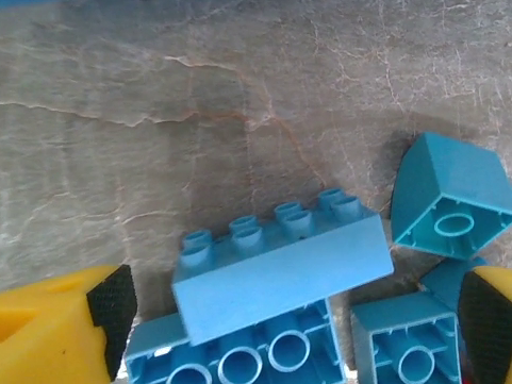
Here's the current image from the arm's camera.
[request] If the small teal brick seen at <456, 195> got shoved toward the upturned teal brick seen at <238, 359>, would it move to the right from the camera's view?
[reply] no
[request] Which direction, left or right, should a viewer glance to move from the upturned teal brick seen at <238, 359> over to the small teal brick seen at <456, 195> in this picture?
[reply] right
